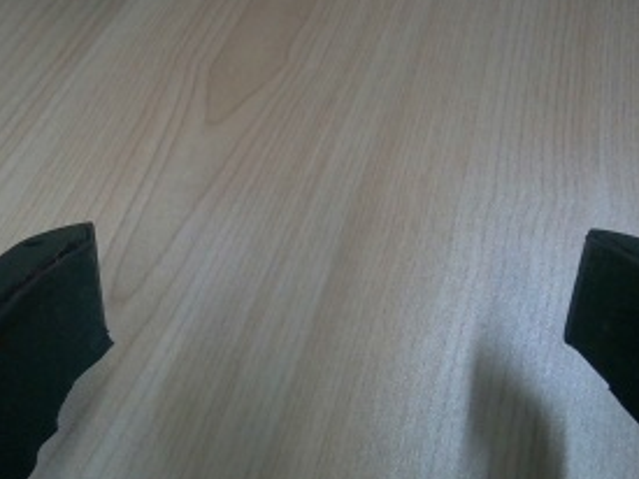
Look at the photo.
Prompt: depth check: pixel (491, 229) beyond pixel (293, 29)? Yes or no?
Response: No.

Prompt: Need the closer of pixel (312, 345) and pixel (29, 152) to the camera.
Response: Pixel (312, 345).

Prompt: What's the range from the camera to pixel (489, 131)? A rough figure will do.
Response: About 15cm.

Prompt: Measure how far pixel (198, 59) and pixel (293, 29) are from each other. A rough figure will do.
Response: About 3cm.

